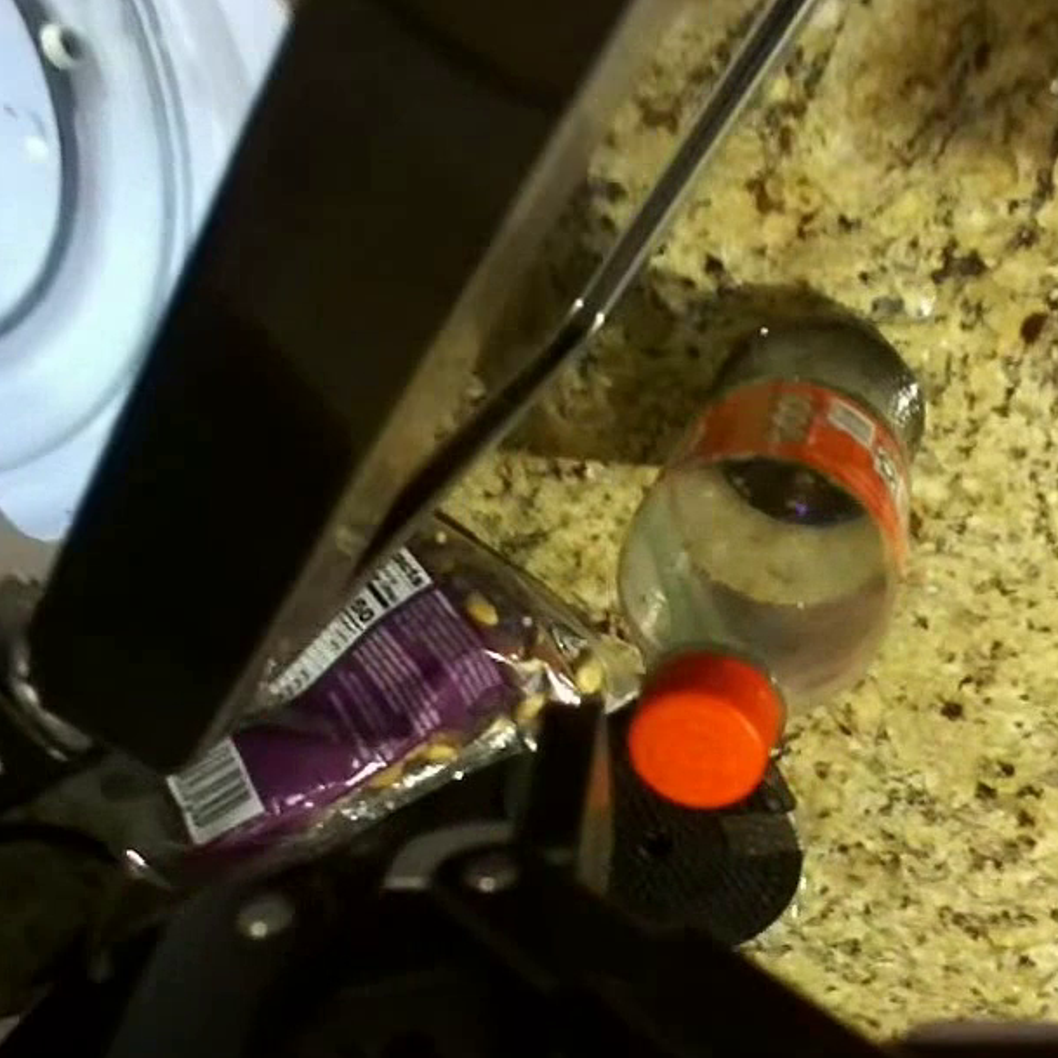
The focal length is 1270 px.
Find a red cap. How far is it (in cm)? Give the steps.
Location: (707, 714)
Edges: (676, 803), (734, 658)
Apparent size = √((734 − 676)² + (803 − 658)²) = 156 px
Physical size ≈ 3.3 cm
Depth = focal length × physical size / apparent size = 1270 × 3.3 / 156 = 26.9 cm
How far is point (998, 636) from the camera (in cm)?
49.7
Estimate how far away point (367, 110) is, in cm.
14.7
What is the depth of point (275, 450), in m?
0.167
